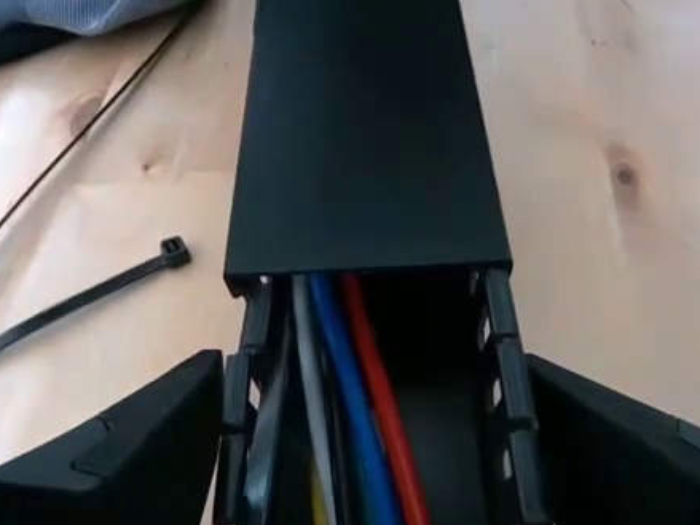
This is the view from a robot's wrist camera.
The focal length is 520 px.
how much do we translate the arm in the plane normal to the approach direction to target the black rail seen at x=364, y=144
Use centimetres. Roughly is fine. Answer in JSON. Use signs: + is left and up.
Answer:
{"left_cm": 0, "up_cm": 5}
